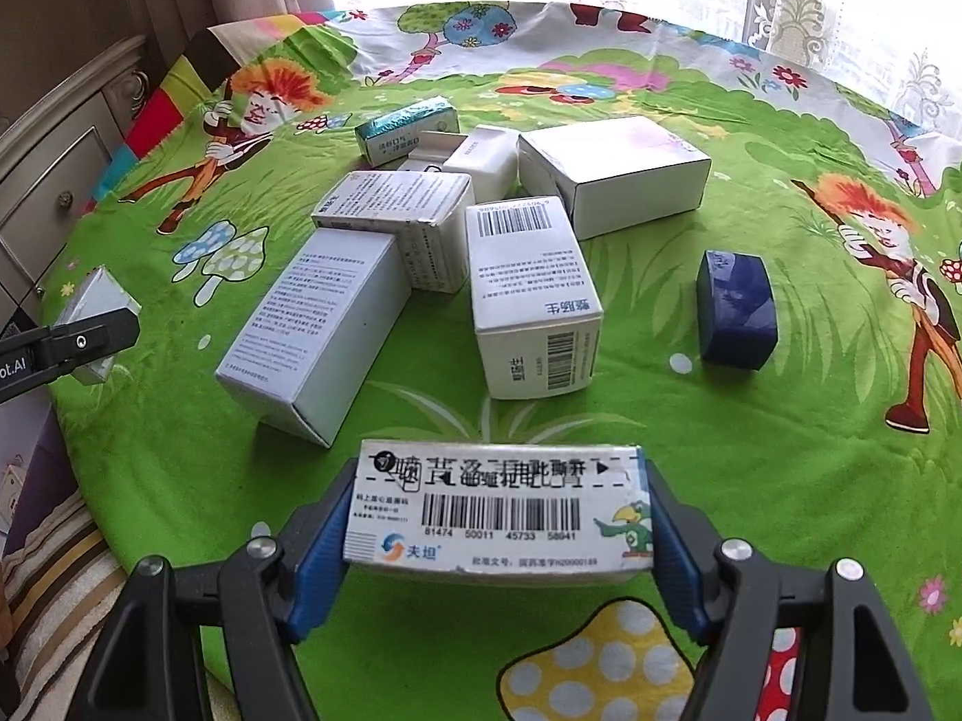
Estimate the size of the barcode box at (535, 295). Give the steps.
True span ≈ 7.7 cm
Edges: (524, 199), (548, 395)
Span in the image = √((548 − 524)² + (395 − 199)²) = 197 px
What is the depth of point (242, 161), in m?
0.318
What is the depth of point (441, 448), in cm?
10.2
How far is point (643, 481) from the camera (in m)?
0.096
